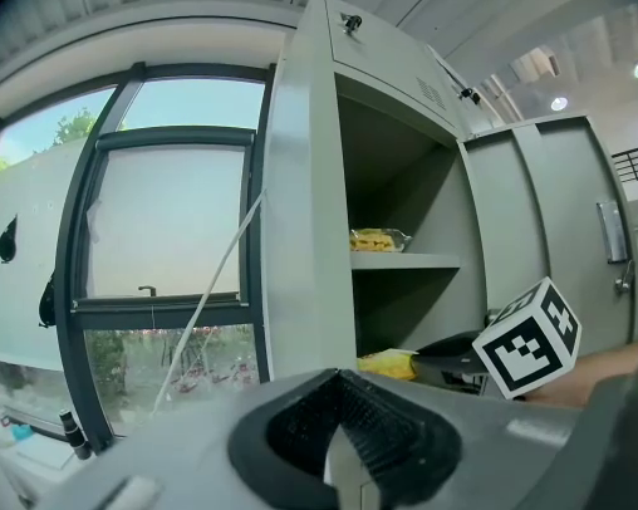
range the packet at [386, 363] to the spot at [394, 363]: 0.5 in
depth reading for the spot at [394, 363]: 8.7 in
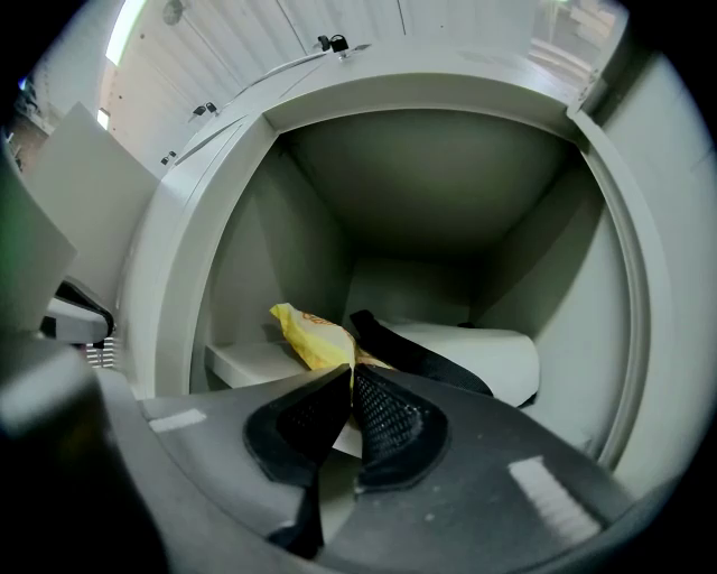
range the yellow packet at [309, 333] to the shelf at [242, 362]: 2.5 in
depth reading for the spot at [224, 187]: 3.8 in
